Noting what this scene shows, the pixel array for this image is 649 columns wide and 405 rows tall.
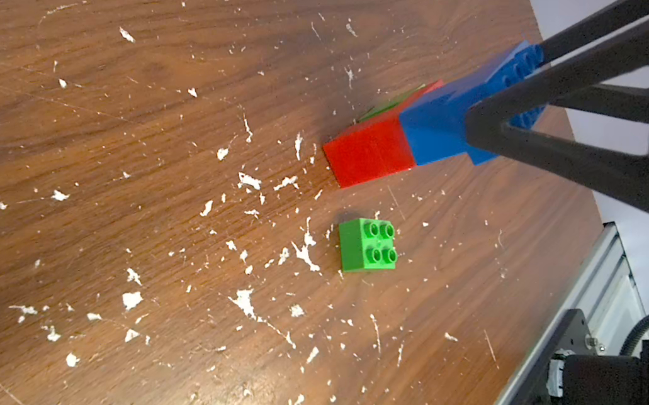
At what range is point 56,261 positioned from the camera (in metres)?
0.167

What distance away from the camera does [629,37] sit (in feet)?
0.580

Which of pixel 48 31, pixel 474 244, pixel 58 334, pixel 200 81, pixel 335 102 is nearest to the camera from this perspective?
pixel 58 334

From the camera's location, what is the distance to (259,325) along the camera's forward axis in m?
0.243

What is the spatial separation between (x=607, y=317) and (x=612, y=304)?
3.1 centimetres

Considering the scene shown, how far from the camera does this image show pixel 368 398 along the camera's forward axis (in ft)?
0.982

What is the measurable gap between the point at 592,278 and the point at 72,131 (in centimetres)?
64.8

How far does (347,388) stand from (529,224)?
0.333m

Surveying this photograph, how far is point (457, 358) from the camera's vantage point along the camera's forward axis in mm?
387

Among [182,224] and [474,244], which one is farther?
[474,244]

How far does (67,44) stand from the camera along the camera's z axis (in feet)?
0.624

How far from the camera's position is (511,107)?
0.205m

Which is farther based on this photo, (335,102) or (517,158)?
(335,102)

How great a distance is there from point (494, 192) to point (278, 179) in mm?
291

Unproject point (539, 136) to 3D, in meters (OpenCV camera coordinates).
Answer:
(0.084, -0.025, 0.206)

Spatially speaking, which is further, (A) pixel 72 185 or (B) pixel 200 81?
(B) pixel 200 81

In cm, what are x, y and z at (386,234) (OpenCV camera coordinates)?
(3.8, 2.2, 30.8)

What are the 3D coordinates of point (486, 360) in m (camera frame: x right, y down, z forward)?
(0.137, 0.133, 0.419)

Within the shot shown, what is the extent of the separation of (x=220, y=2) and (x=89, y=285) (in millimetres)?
186

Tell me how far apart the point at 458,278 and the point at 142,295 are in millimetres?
297

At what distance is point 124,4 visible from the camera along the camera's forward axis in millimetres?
218

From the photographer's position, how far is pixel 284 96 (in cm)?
29.5

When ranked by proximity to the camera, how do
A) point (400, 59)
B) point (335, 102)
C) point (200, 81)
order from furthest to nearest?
point (400, 59) → point (335, 102) → point (200, 81)
